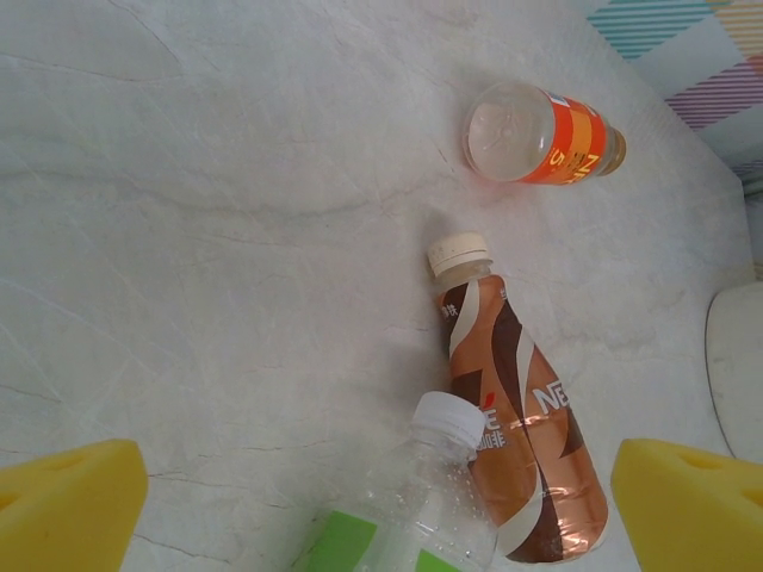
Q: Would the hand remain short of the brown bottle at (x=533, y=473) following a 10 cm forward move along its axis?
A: no
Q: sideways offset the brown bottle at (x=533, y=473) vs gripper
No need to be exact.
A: 7 cm to the right
